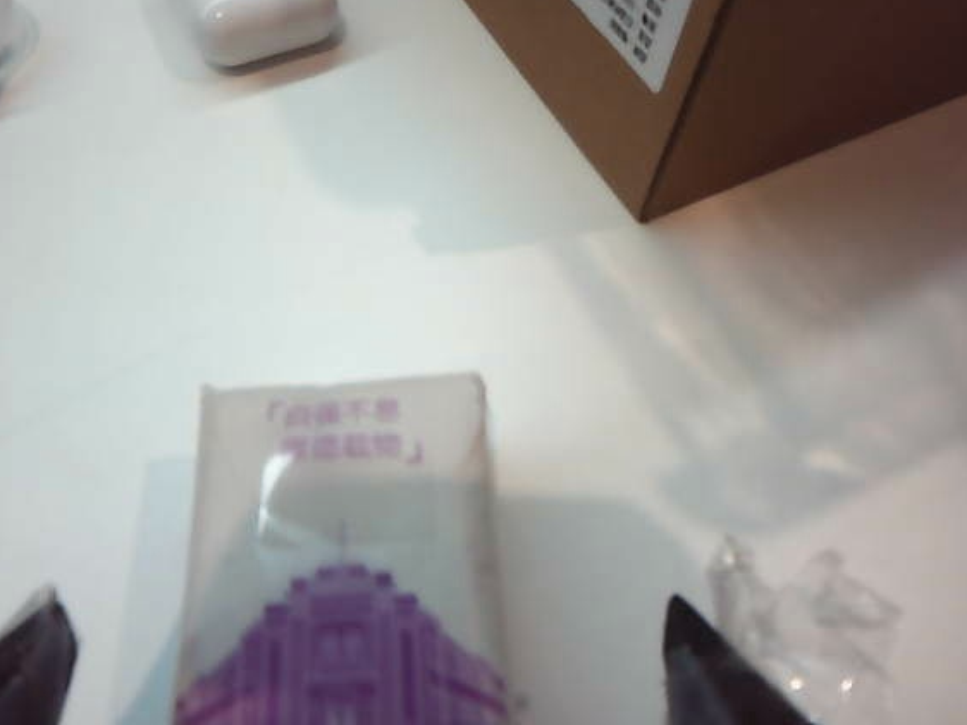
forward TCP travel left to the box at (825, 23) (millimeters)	117
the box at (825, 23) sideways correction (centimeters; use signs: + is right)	9.2
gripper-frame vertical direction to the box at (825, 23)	up
